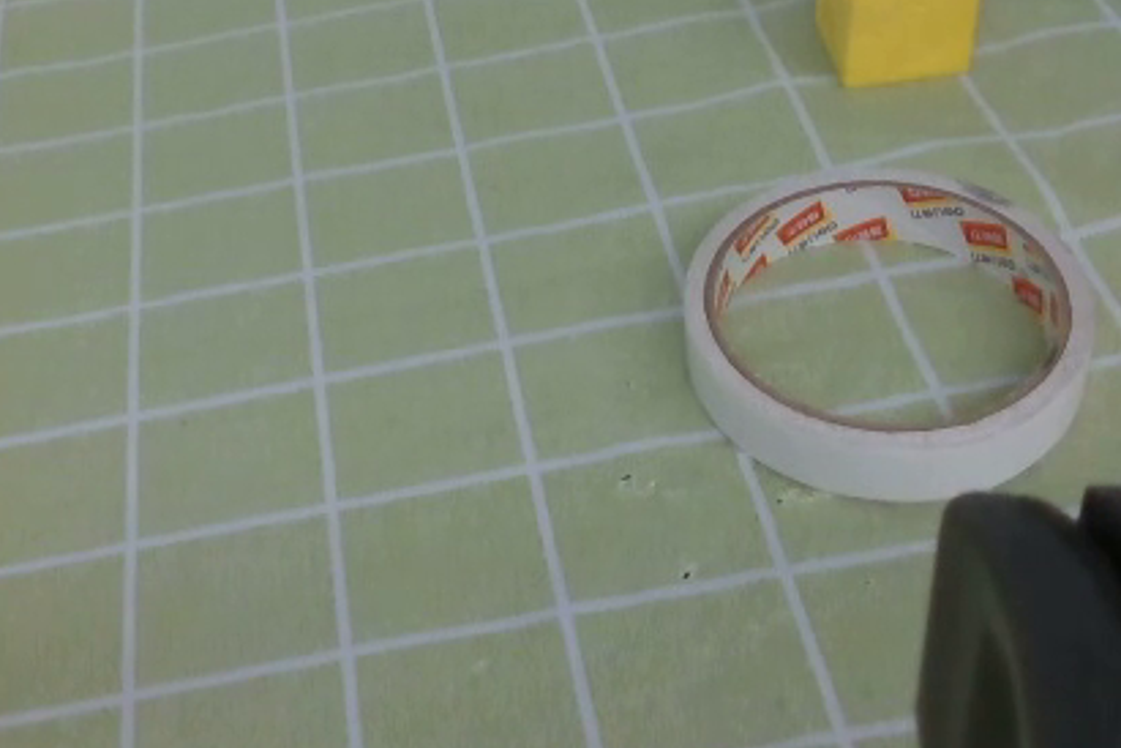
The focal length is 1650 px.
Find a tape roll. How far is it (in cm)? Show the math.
Position in the image: (838, 454)
Edges: (688, 335), (1092, 335)
Apparent span = 1092 - 688 = 404 px
Real span ≈ 9.2 cm
Depth = focal length × real span / apparent span = 1650 × 9.2 / 404 = 37.6 cm
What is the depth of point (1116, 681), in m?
0.09
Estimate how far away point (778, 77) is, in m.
0.50
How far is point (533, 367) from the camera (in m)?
0.43
